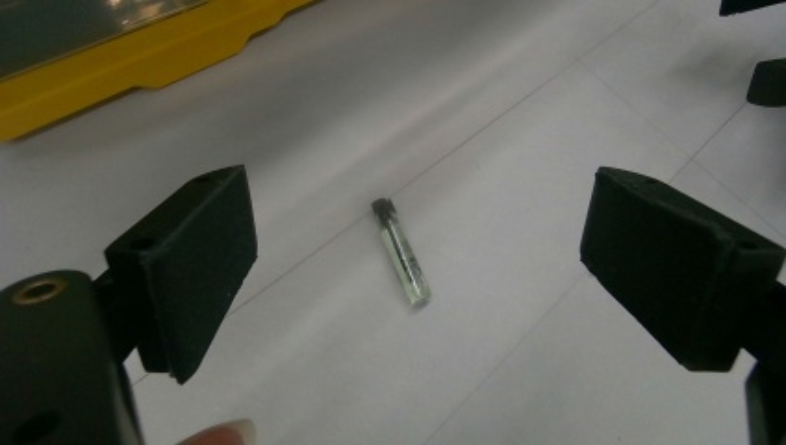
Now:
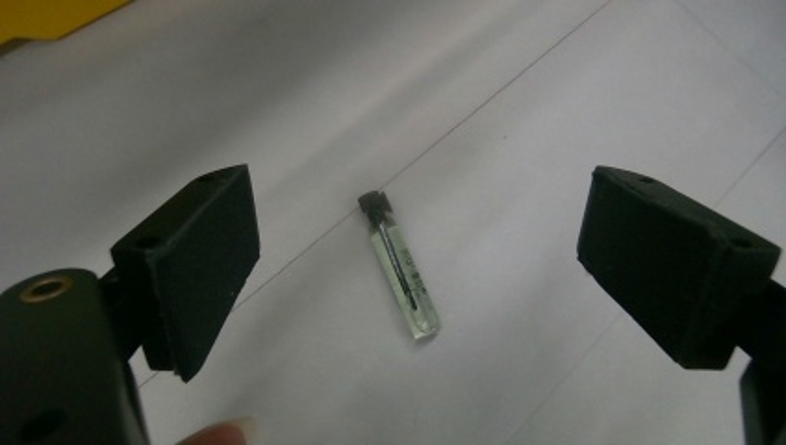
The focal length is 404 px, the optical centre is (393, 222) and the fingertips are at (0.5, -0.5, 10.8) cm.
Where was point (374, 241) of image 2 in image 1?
[383, 235]
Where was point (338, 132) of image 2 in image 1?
[356, 159]
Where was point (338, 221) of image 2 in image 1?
[353, 222]
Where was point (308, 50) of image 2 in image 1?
[334, 101]
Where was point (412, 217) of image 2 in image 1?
[411, 219]
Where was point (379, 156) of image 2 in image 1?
[386, 176]
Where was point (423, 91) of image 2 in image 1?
[420, 132]
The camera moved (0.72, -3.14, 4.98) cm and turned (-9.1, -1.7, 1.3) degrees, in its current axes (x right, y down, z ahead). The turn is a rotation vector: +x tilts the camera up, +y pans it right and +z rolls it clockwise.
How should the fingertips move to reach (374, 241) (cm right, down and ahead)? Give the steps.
Match in image 1: (383, 235)
Lens distortion: small
Without the rotation = (383, 235) rotated by (9.1, 1.7, -1.3) degrees = (395, 171)
Parallax in y = 171 − 241 = -70 px
Pixels from centre = 171 − 222 = -51 px
Depth = (focal length × move down − pixels from centre × move ahead) ÷ parallax = (404 × (-3.14) − (-51) × 4.98) ÷ (-70) = (-1268.56 − (-253.98)) ÷ (-70) = -1014.58 ÷ (-70) = 14.5 cm
Right of the camera = (x − centre x) × depth ÷ focal length = (374 − 393) × 14.5 ÷ 404 = -0.7 cm
Down from the camera = (y − centre y) × depth ÷ focal length = (241 − 222) × 14.5 ÷ 404 = 0.7 cm
Offset = (right, down, depth) − fingertips = (-0.7, 0.7, 14.5) − (0.5, -0.5, 10.8) = (-1.2, 1.2, 3.7) cm
Between the fingers? no
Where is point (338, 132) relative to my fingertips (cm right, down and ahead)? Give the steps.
Match in image 1: (356, 159)
Lens distortion: small
Without the rotation = (356, 159) rotated by (9.1, 1.7, -1.3) degrees = (365, 92)
Parallax in y = 92 − 132 = -40 px
Pixels from centre = 92 − 222 = -130 px
Depth = (focal length × move down − pixels from centre × move ahead) ÷ parallax = (404 × (-3.14) − (-130) × 4.98) ÷ (-40) = (-1268.56 − (-647.4)) ÷ (-40) = -621.16 ÷ (-40) = 15.5 cm
Right of the camera = (x − centre x) × depth ÷ focal length = (338 − 393) × 15.5 ÷ 404 = -2.1 cm
Down from the camera = (y − centre y) × depth ÷ focal length = (132 − 222) × 15.5 ÷ 404 = -3.5 cm
Offset = (right, down, depth) − fingertips = (-2.1, -3.5, 15.5) − (0.5, -0.5, 10.8) = (-2.6, -3.0, 4.7) cm
Between the fingers? no
